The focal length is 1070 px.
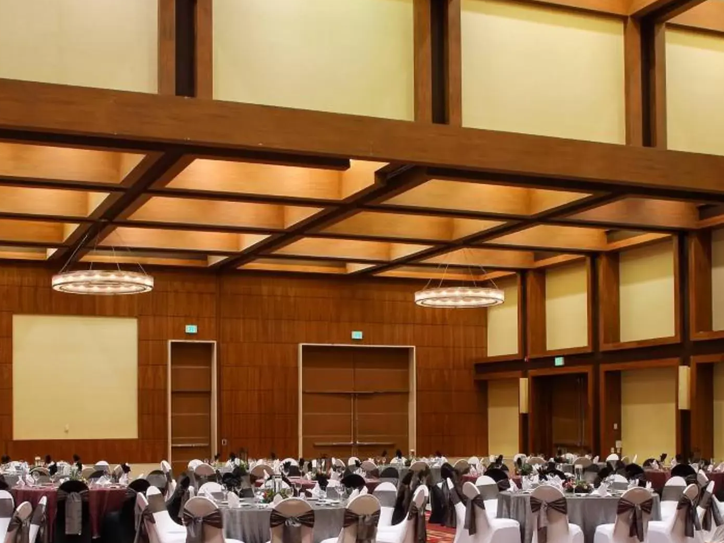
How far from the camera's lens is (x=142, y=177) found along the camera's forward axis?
1333cm

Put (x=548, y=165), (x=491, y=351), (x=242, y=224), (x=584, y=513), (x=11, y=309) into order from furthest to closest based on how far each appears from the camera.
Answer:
1. (x=491, y=351)
2. (x=11, y=309)
3. (x=242, y=224)
4. (x=548, y=165)
5. (x=584, y=513)

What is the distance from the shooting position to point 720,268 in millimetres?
18513

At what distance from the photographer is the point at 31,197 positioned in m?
16.2

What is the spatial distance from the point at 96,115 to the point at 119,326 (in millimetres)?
11253

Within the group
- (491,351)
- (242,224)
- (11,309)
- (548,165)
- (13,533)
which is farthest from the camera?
(491,351)

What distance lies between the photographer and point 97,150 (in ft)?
44.8

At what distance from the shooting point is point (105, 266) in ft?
71.3

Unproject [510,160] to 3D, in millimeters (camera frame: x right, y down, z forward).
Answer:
(1823, -1362, 13367)

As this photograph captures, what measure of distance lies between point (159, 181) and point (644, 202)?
874 centimetres

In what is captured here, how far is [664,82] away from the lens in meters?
14.7

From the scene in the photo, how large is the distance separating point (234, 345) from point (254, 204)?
6064 millimetres

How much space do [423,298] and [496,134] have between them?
6.74 meters

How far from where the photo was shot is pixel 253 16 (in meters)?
12.4

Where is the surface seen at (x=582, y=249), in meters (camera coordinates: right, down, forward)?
(4.27, -0.41, 21.01)

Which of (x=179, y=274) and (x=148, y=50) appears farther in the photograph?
(x=179, y=274)

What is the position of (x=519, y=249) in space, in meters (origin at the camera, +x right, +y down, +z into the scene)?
(3.07, -0.42, 21.16)

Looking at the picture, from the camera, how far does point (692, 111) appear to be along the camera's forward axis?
15082 mm

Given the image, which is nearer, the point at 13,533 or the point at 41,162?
the point at 13,533

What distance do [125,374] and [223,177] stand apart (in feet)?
27.7

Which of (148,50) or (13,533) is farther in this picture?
(148,50)

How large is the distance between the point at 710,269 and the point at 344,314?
8.51m

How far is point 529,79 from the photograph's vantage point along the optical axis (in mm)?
13928
